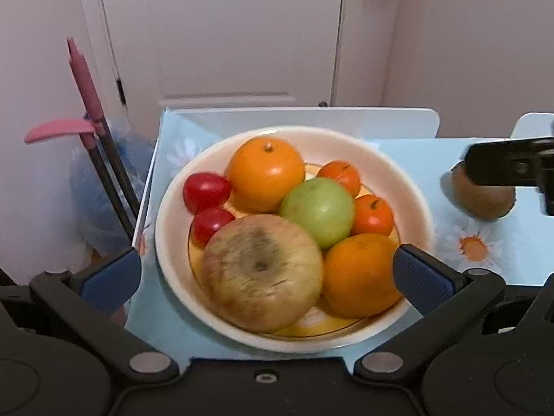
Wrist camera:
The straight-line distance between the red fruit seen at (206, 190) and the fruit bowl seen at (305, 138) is 0.11 m.
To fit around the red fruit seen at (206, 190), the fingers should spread 0.04 m.
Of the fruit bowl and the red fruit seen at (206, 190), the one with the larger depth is the fruit bowl.
